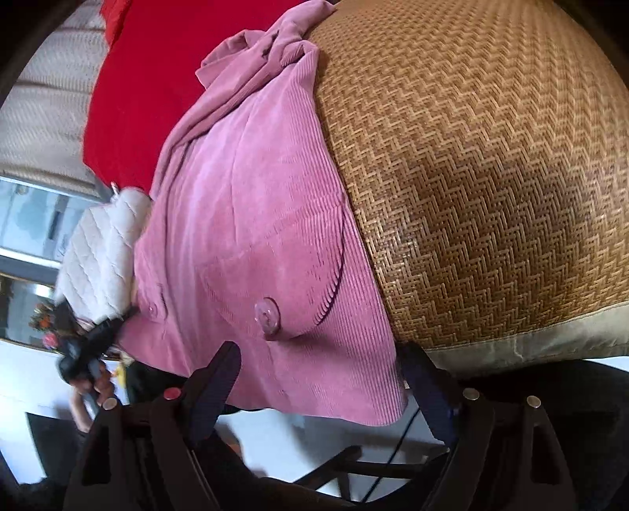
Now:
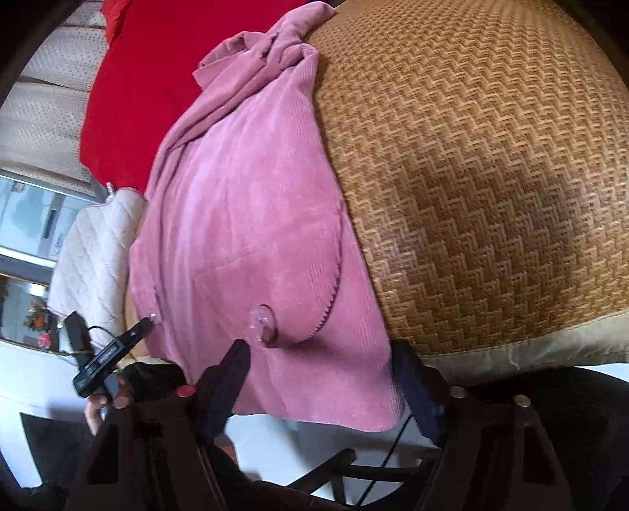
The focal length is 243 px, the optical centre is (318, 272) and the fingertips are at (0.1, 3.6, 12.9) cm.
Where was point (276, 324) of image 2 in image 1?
[280, 317]
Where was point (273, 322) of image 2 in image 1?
[277, 315]
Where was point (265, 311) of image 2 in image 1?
[268, 303]
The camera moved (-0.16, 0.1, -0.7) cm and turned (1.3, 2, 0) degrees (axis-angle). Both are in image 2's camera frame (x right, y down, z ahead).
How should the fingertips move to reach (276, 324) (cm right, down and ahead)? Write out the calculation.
Match in image 1: (280, 317)
Lens distortion: small
With the camera's turn undone = (280, 317) rotated by (-1.3, -2, 0) degrees = (271, 323)
Disparity in x = 271 - 276 = -5 px, too small to triangulate
Depth by eye: about 12.1 cm
Right of the camera = (x - centre x) * depth / focal length = (276 - 318) * 12.1 / 243 = -2.1 cm
Down from the camera = (y - centre y) * depth / focal length = (324 - 272) * 12.1 / 243 = 2.6 cm
From the fingertips = (right, down, depth) - fingertips = (-2.1, 2.6, 12.1) - (0.1, 3.6, 12.9) = (-2.2, -1.0, -0.8) cm
Between the fingers? maybe
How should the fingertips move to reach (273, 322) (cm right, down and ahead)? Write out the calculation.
Match in image 1: (277, 315)
Lens distortion: small
With the camera's turn undone = (277, 315) rotated by (-1.3, -2, 0) degrees = (268, 321)
Disparity in x = 268 - 273 = -5 px, too small to triangulate
Depth by eye: about 12.2 cm
Right of the camera = (x - centre x) * depth / focal length = (273 - 318) * 12.2 / 243 = -2.3 cm
Down from the camera = (y - centre y) * depth / focal length = (322 - 272) * 12.2 / 243 = 2.5 cm
From the fingertips = (right, down, depth) - fingertips = (-2.3, 2.5, 12.2) - (0.1, 3.6, 12.9) = (-2.4, -1.1, -0.7) cm
Between the fingers? maybe
